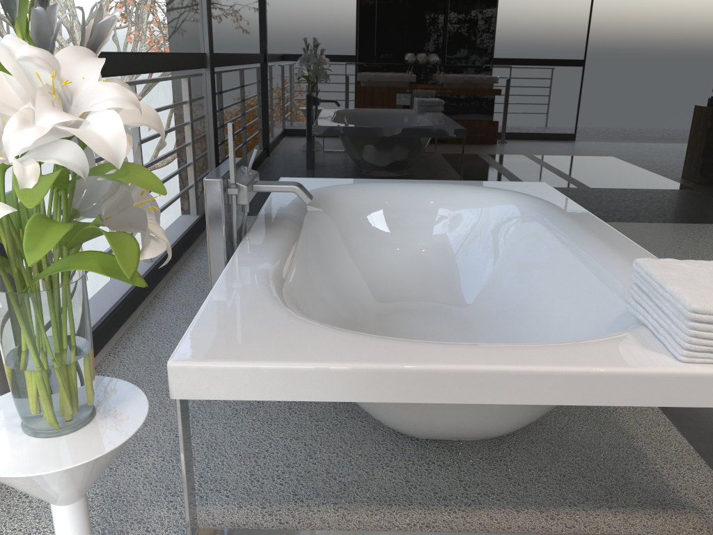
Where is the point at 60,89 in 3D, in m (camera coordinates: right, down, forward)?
(-0.41, -0.24, 0.86)

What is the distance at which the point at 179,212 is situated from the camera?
4.40m

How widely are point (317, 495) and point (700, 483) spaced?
41.0 inches

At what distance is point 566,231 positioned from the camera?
229 centimetres

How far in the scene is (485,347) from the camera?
4.30 feet

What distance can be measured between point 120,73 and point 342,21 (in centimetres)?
185

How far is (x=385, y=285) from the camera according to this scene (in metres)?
2.84

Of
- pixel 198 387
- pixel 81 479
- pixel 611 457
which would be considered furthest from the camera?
pixel 611 457

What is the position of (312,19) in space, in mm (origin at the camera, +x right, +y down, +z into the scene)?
(-282, -1543, 3937)

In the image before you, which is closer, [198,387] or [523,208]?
[198,387]

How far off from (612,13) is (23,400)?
4062mm

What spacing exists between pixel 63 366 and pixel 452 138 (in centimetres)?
352

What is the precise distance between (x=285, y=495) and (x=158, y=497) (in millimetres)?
325

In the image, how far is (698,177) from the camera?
426 cm

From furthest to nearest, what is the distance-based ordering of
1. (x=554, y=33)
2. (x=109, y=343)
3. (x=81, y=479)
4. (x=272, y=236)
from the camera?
(x=554, y=33) → (x=109, y=343) → (x=272, y=236) → (x=81, y=479)

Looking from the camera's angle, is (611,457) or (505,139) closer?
(611,457)

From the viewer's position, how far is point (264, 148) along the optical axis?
4194 millimetres

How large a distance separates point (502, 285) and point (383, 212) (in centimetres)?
66

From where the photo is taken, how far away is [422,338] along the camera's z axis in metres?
2.45

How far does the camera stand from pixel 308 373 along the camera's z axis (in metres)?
1.23

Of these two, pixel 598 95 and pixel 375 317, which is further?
pixel 598 95

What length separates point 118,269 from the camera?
92cm

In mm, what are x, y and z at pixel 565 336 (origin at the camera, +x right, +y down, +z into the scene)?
(670, 243, 1985)
